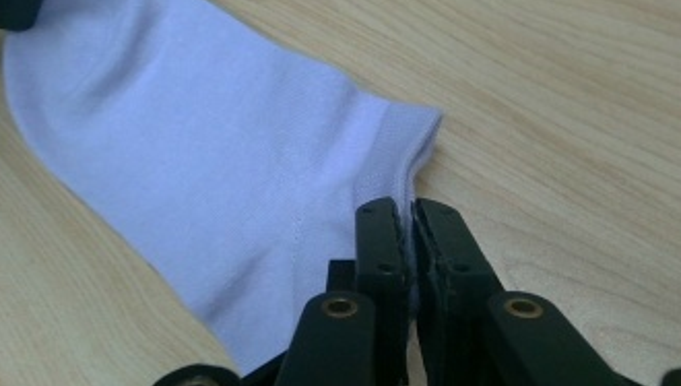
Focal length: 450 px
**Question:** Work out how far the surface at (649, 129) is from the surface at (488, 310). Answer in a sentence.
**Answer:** The real-world distance between the surface at (649, 129) and the surface at (488, 310) is approximately 10.6 cm.

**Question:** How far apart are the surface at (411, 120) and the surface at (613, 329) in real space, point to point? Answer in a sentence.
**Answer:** A string stretched from the surface at (411, 120) to the surface at (613, 329) would measure 7.9 cm.

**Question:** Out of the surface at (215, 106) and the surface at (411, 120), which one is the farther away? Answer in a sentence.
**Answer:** Between the surface at (215, 106) and the surface at (411, 120), the greater distance from the camera belongs to the surface at (215, 106).

